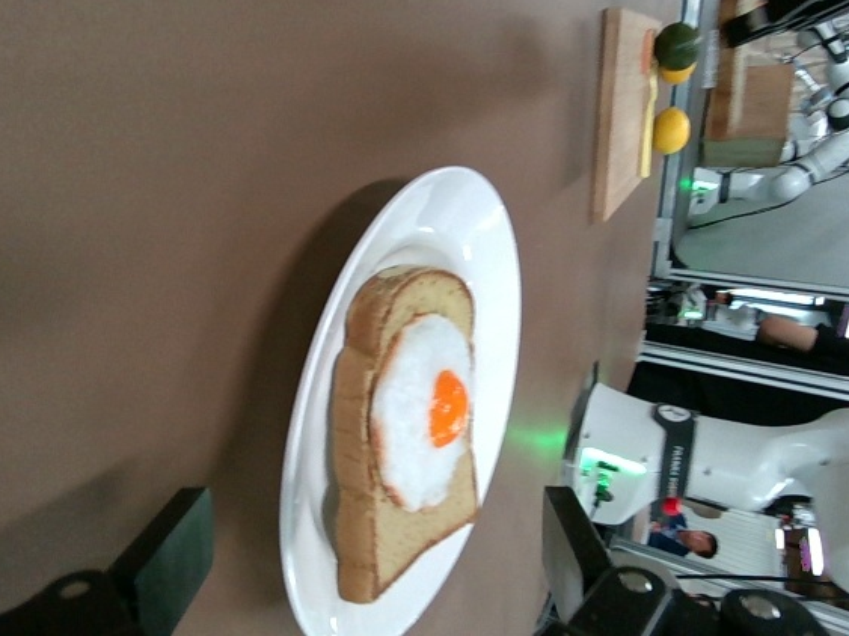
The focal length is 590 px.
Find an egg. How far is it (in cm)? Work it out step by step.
Pixel: (421, 409)
Endpoints: (406, 509), (435, 315)
Size in pixels = √((435 - 406)² + (509 - 315)²) = 196 px
Physical size ≈ 8.7 cm
Distance = focal length × physical size / size in pixels = 590 × 8.7 / 196 = 26.2 cm
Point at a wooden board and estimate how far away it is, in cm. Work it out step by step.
Pixel: (626, 56)
Endpoints: (620, 203), (633, 12)
Size in pixels = √((633 - 620)² + (203 - 12)²) = 191 px
Physical size ≈ 23.8 cm
Distance = focal length × physical size / size in pixels = 590 × 23.8 / 191 = 73.5 cm
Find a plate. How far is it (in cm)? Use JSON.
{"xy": [445, 222], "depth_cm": 28.3}
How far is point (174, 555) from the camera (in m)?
0.128
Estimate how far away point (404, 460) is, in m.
0.249
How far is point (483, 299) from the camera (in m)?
0.335
